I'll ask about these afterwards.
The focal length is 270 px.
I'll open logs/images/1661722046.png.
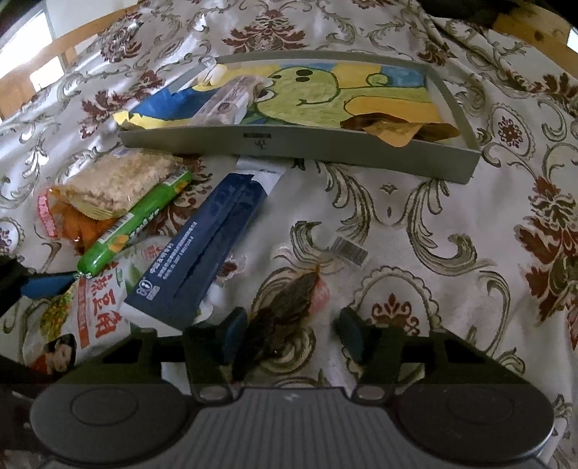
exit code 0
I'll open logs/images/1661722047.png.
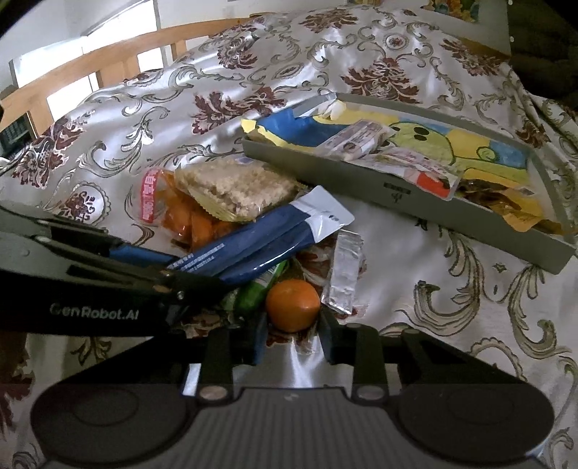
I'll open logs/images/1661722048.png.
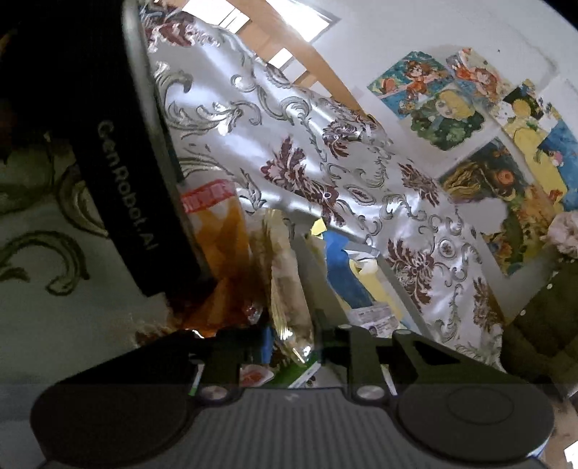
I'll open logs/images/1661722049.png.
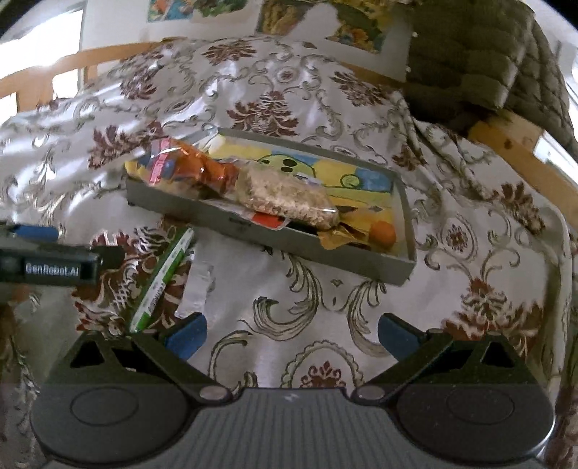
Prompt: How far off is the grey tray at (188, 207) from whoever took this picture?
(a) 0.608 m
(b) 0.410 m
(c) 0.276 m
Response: (c)

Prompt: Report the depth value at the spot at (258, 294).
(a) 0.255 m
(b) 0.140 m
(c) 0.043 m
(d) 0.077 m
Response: (a)

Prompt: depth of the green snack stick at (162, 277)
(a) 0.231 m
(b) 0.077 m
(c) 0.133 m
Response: (a)

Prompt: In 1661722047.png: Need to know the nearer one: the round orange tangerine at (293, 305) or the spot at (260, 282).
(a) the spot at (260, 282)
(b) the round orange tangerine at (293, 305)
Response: (b)

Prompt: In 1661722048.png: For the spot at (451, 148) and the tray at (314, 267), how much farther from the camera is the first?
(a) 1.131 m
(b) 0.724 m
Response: (b)

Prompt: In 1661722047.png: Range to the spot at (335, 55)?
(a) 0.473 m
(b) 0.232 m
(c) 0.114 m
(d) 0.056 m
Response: (a)

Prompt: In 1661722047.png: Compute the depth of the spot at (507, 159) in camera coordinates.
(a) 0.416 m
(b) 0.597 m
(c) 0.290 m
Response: (c)

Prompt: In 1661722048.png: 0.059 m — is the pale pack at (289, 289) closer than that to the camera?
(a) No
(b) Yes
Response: (a)

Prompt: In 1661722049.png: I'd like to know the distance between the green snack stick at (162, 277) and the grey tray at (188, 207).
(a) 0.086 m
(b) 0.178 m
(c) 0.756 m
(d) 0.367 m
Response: (a)

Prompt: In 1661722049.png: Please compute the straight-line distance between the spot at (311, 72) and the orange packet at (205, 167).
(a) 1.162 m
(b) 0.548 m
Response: (b)

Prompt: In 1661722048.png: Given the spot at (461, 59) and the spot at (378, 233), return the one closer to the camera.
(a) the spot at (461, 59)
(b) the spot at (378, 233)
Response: (b)

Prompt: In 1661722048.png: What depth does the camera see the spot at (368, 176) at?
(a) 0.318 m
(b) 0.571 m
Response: (b)

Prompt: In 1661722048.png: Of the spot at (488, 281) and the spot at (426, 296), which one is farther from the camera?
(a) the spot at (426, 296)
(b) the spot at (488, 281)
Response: (b)

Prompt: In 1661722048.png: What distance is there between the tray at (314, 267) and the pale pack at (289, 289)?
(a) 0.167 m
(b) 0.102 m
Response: (b)

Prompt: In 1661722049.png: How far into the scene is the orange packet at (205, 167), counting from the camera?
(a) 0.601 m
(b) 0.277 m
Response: (b)

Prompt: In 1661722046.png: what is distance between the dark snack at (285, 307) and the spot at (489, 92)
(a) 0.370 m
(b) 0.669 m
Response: (a)

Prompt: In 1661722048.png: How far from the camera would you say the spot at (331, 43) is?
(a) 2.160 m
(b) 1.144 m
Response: (b)

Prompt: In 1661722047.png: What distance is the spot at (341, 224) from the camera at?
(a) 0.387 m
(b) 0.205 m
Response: (b)

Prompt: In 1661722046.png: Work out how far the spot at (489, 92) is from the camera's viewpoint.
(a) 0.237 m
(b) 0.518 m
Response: (a)

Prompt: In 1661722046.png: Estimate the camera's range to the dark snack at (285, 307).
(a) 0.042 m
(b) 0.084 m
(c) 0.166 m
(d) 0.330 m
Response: (c)

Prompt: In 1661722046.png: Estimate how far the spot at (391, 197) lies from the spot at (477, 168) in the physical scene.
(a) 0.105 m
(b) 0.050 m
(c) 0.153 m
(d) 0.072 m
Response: (a)

